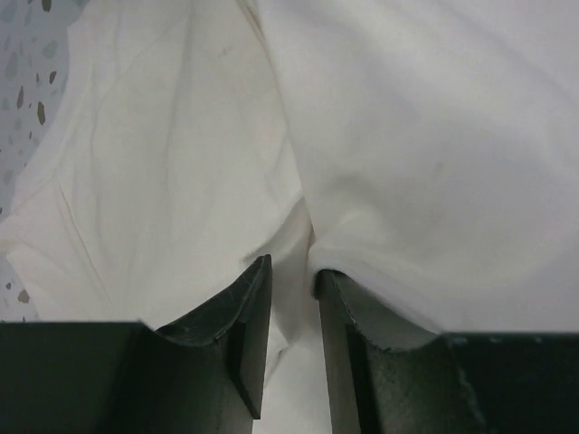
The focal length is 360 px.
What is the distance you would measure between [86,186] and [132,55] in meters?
0.102

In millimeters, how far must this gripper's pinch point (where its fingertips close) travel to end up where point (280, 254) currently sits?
13

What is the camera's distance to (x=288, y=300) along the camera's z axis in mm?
157

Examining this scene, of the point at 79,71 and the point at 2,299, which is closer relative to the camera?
the point at 79,71

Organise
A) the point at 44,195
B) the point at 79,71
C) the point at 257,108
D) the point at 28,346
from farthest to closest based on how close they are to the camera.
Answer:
the point at 44,195 → the point at 79,71 → the point at 257,108 → the point at 28,346

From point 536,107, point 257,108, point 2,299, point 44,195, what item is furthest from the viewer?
point 2,299

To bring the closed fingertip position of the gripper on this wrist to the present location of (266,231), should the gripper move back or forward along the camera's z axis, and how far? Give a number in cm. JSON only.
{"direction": "forward", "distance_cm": 2.8}

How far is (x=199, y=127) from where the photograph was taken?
202mm

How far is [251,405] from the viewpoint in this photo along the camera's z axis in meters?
0.091

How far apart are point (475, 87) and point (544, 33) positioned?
0.026 meters

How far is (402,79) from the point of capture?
0.136 metres

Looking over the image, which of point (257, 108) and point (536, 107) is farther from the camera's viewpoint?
point (257, 108)

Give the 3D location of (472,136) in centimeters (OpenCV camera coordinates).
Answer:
(6.2, -3.0, 12.4)

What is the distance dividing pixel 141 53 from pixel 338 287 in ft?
0.689

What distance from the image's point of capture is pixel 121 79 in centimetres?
23.9

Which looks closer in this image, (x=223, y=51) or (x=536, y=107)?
(x=536, y=107)

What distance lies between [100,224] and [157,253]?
2.58 inches

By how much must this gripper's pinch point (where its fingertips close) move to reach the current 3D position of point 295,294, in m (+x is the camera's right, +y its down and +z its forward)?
(0.001, 0.014, 0.008)

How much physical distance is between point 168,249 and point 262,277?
12.1 cm

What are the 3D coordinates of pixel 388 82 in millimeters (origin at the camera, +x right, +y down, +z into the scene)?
(35, -54, 136)

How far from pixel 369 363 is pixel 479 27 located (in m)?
0.136

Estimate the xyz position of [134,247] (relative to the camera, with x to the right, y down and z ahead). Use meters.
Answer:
(-0.108, 0.016, 0.236)

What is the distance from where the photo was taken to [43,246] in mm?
298

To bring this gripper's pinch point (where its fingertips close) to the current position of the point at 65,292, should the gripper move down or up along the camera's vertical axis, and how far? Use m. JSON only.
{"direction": "down", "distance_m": 0.038}

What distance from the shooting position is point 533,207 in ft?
0.381

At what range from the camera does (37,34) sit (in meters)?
0.303

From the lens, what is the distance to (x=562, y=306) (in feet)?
0.364
